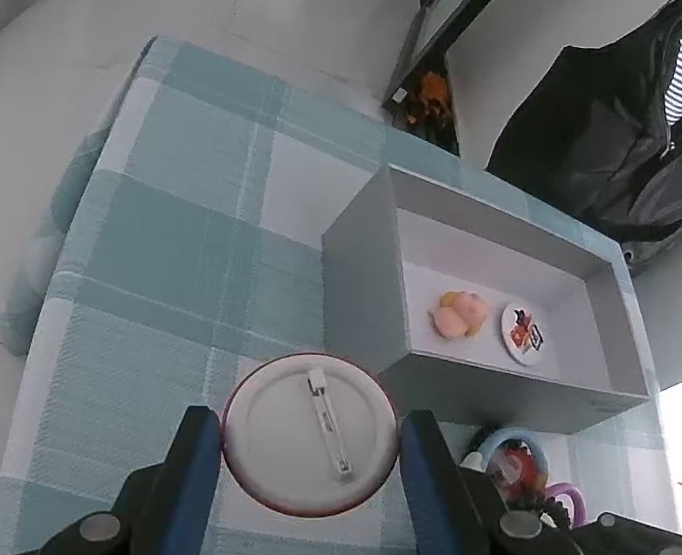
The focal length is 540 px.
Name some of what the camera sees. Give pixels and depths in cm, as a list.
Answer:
- small round badge (525,337): 32.6 cm
- peach hair clip (454,314): 29.4 cm
- round pin badge (313,434): 11.9 cm
- checked tablecloth (168,293): 22.5 cm

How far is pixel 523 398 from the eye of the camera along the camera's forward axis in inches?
9.62

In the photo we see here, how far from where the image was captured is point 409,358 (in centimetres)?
19.8

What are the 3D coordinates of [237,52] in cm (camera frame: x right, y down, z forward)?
(-20.4, -45.9, 101.8)

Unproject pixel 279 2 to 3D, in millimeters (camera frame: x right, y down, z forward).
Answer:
(-143, -678, 1198)

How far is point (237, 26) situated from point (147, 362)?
41.38 inches

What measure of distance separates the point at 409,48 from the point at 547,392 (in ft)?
4.029

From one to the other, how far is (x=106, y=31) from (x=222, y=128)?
0.782 metres

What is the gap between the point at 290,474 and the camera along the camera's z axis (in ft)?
0.373

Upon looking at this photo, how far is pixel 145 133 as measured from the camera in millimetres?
260

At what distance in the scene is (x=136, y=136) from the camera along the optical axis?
0.256 m

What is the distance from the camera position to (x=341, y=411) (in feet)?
0.404

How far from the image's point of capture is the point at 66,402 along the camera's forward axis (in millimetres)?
179

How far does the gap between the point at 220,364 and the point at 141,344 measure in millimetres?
35

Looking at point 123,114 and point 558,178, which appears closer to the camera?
point 123,114

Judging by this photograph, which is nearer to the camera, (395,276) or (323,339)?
(395,276)

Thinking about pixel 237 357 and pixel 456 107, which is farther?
pixel 456 107

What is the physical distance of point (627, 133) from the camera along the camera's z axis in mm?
479
